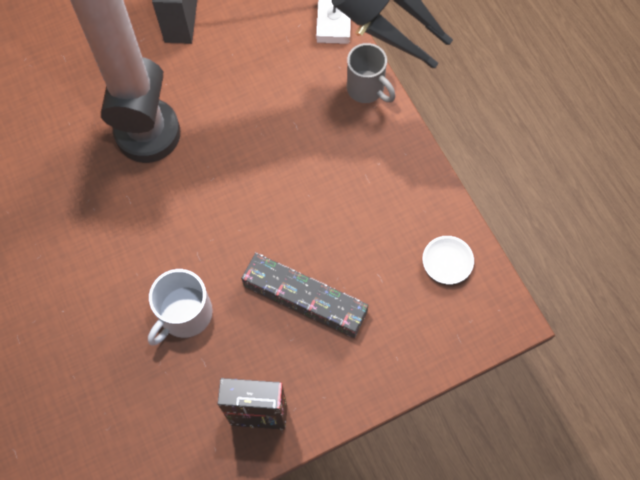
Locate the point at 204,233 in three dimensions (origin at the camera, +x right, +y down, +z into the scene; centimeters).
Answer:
(-19.1, -1.1, 147.4)

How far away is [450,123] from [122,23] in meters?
1.283

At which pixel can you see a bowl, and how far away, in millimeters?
(448,259), 1449 millimeters

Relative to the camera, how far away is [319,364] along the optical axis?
4.568ft

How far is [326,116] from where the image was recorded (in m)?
1.552

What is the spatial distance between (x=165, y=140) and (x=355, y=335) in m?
0.459

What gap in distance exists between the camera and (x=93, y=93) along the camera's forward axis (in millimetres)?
1573

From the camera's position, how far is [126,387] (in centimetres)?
138.2

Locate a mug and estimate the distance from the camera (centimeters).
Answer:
(179, 305), 142.6 centimeters

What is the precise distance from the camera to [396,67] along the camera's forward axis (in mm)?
2403

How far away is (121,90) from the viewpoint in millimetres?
1342

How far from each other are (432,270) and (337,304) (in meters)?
0.172

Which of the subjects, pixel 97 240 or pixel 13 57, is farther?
pixel 13 57

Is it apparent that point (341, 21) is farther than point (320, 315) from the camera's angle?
Yes

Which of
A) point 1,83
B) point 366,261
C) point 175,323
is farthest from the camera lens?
point 1,83

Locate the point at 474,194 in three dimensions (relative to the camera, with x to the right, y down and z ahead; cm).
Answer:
(39.3, -11.6, 226.5)

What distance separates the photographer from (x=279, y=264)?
140.9 cm

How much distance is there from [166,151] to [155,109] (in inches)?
4.76

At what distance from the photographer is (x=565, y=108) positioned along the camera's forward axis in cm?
235.2
